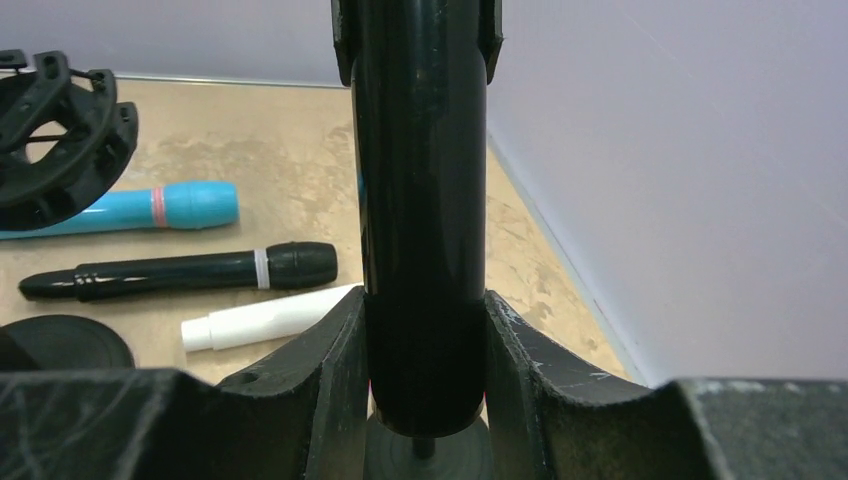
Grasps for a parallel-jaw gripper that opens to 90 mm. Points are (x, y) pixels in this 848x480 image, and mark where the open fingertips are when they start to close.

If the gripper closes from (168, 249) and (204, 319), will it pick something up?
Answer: Yes

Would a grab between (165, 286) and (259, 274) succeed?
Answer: No

